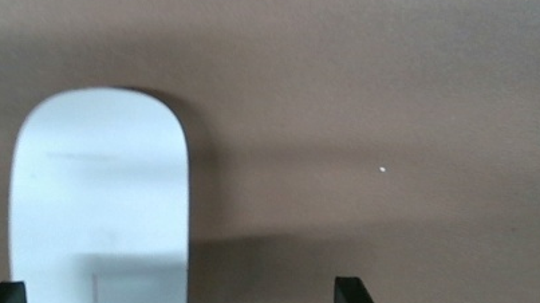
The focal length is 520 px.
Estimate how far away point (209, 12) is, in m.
0.171
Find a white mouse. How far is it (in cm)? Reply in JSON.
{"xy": [99, 164], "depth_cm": 16.8}
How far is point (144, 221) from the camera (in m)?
0.170
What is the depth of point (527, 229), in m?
0.179
